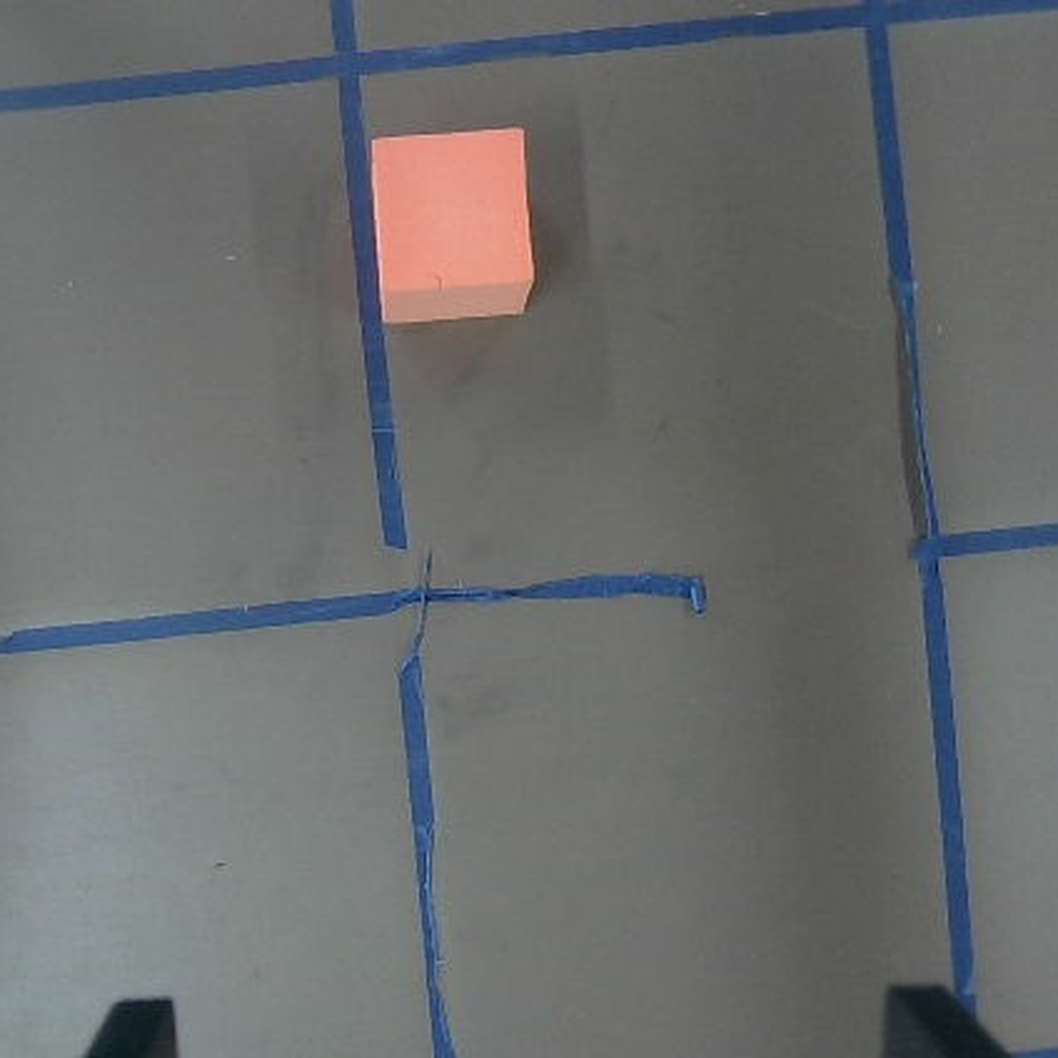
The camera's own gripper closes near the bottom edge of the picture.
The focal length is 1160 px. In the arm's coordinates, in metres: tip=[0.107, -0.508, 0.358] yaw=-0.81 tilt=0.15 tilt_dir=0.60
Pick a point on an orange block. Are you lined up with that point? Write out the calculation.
Orange block: at (450, 225)
Spot straight below the gripper: (454, 764)
Gap right in the image: about 0.002 m
Gap up in the image: about 0.219 m
Image right, in the arm's axes = (cos(yaw), sin(yaw)) = (cos(-0.81), sin(-0.81)) = (0.689, -0.724)
Image up, in the arm's axes = (-sin(yaw), cos(yaw)) = (0.724, 0.689)
Move = gap right * image right + gap up * image up = 0.002 * (0.689, -0.724) + 0.219 * (0.724, 0.689) = (0.160, 0.149) m
Target = tip + move = (0.107, -0.508) + (0.160, 0.149) = (0.267, -0.359) m
Distance to move = sqrt(0.160^2 + 0.149^2) = 0.219 m
Lined up (within 0.02 m)? 0.219 >= 0.02, so no
